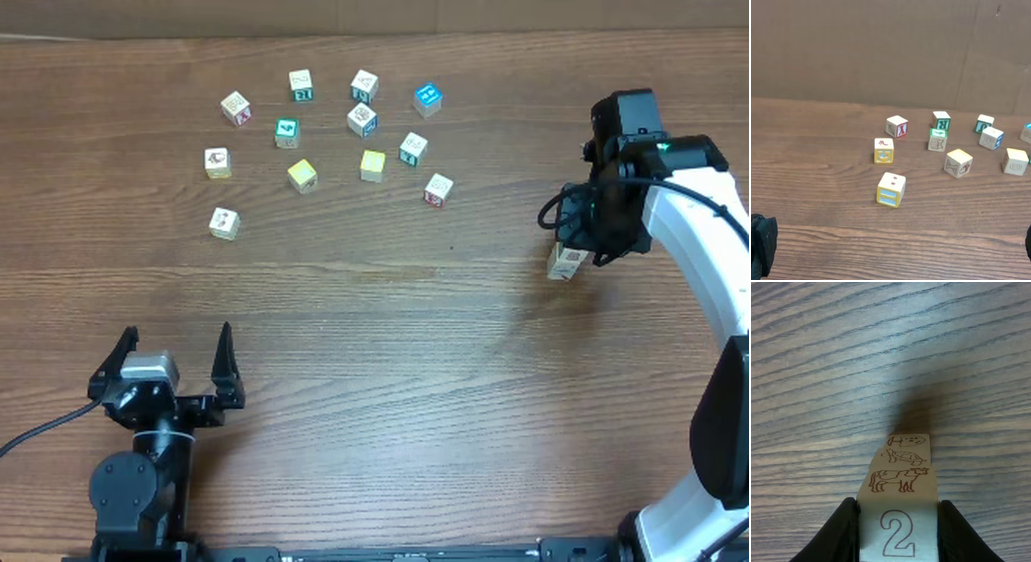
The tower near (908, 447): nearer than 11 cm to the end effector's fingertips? yes
